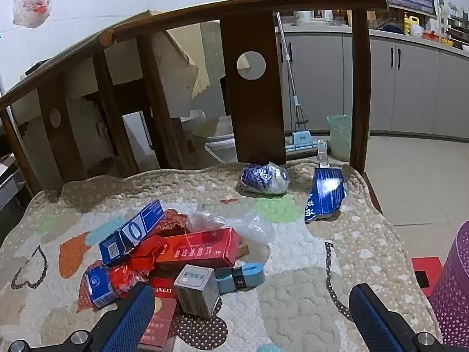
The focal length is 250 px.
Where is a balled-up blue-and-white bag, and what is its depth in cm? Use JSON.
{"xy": [265, 179], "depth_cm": 42.6}
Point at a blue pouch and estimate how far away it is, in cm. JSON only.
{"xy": [326, 193], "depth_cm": 37.5}
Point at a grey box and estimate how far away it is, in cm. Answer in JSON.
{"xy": [197, 289], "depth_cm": 24.1}
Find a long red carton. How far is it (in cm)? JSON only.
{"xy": [199, 246], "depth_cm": 28.4}
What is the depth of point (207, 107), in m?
1.588
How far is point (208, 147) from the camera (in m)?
0.971
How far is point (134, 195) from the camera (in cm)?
49.1
